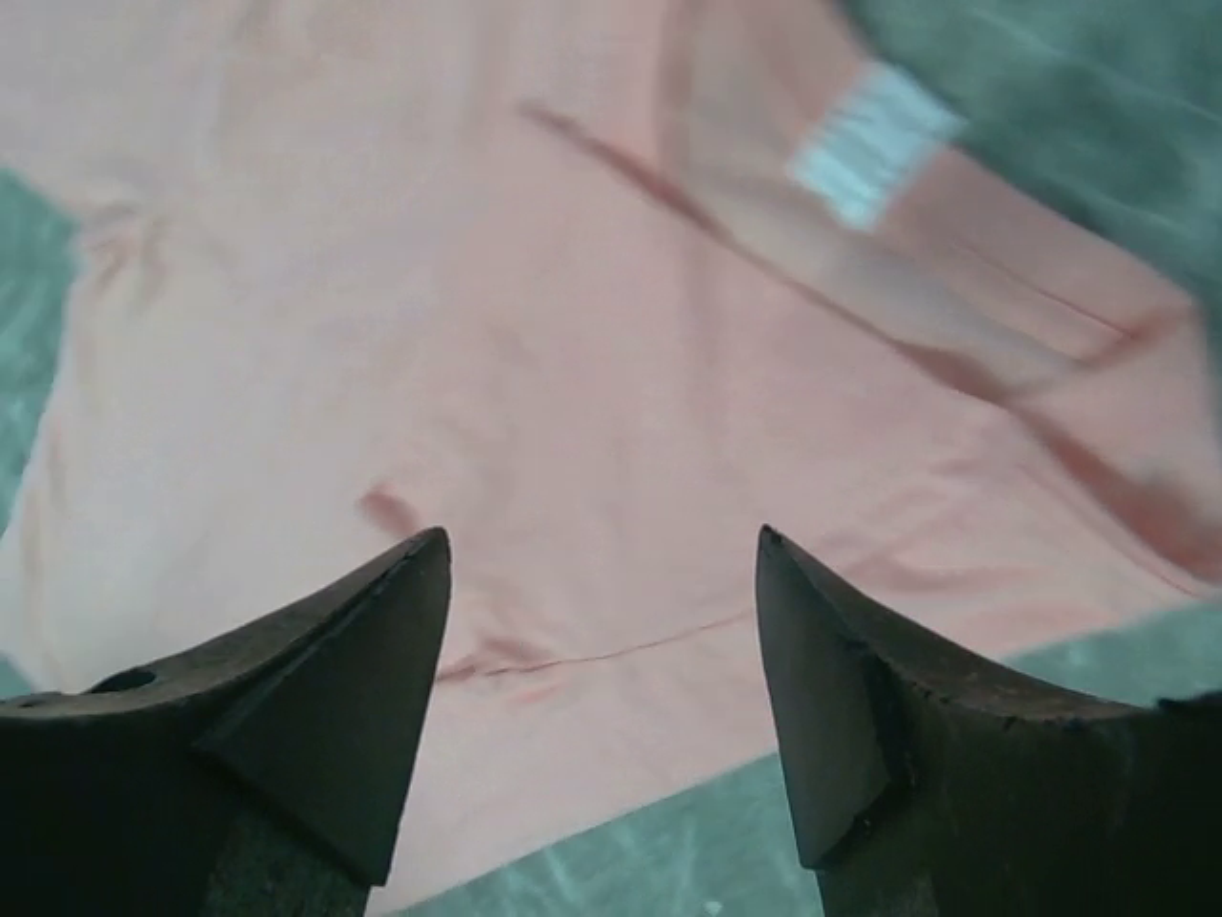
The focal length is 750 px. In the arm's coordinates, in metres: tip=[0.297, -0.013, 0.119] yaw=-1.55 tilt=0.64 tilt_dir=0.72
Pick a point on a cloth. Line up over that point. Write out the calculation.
Cloth: pixel (478, 344)
Spot straight below the gripper: (756, 394)
Gap right in the image: about -0.104 m
Gap up in the image: about 0.005 m
Image right, in the arm's axes = (cos(yaw), sin(yaw)) = (cos(-1.55), sin(-1.55)) = (0.021, -1.000)
Image up, in the arm's axes = (-sin(yaw), cos(yaw)) = (1.000, 0.021)
Move = gap right * image right + gap up * image up = -0.104 * (0.021, -1.000) + 0.005 * (1.000, 0.021) = (0.003, 0.104) m
New position = tip + move = (0.297, -0.013) + (0.003, 0.104) = (0.300, 0.091) m
Distance to move = sqrt(0.003^2 + 0.104^2) = 0.104 m
Lined up already (within 0.02 m)? 0.104 >= 0.02, so no
